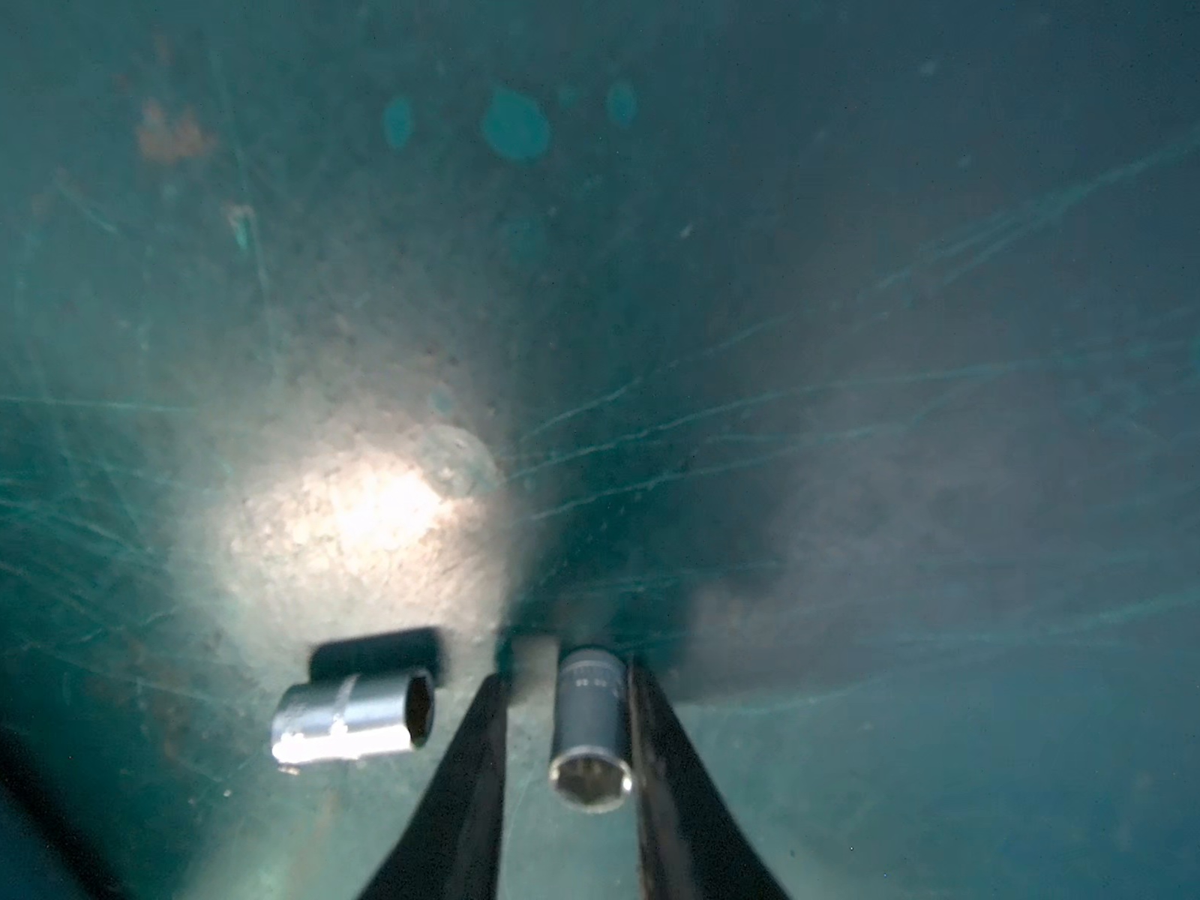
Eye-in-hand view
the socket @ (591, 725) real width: 12 millimetres
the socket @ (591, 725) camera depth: 79 millimetres
